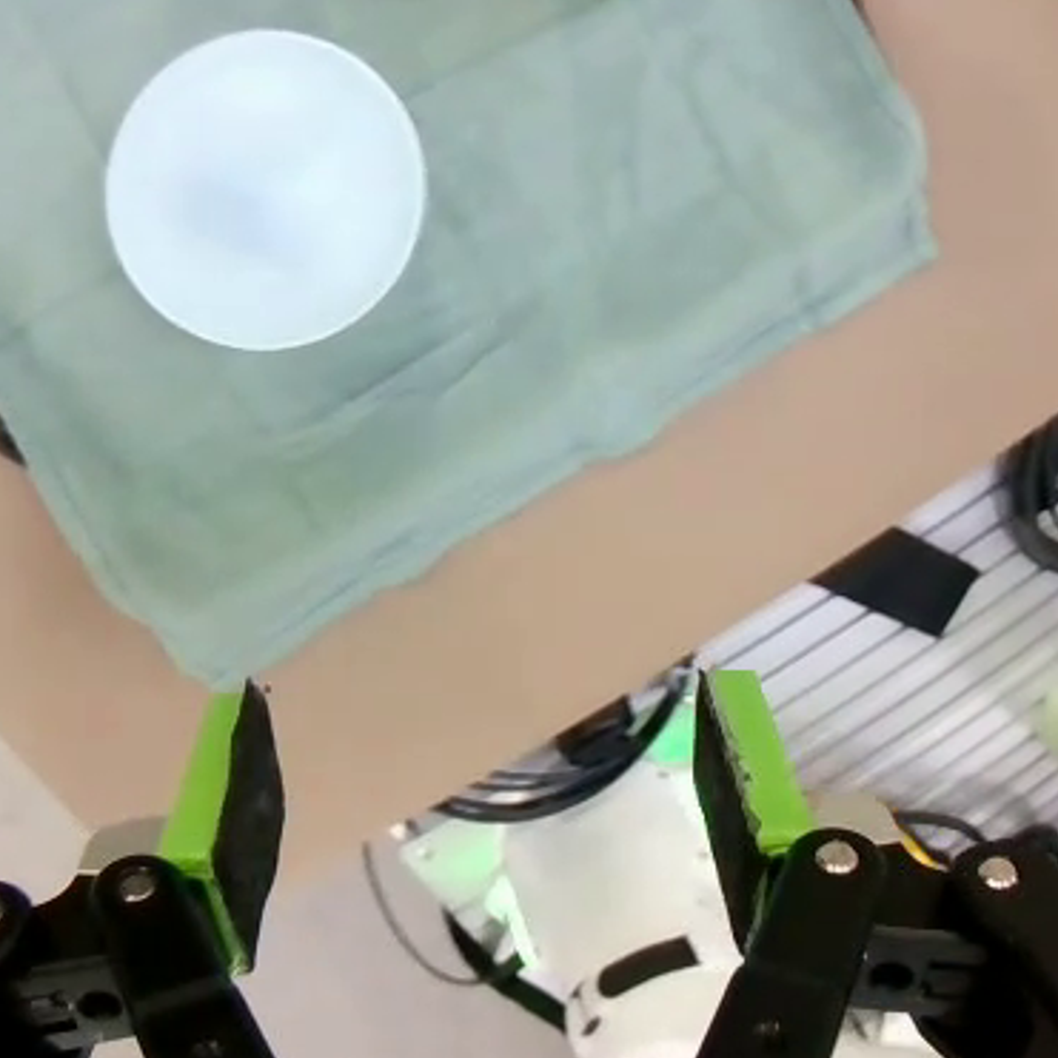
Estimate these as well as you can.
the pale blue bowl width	11.7 cm
